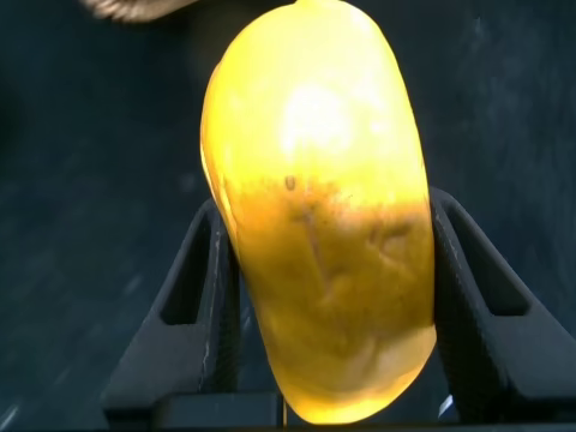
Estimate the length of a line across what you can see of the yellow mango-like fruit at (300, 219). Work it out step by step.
Actual size ≈ 4.6 cm
Edge pixels: (231, 243), (425, 177)
Size in pixels = √((425 - 231)² + (243 - 177)²) = 205 px
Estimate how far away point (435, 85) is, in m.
0.249
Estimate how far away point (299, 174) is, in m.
0.074
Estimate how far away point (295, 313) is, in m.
0.087
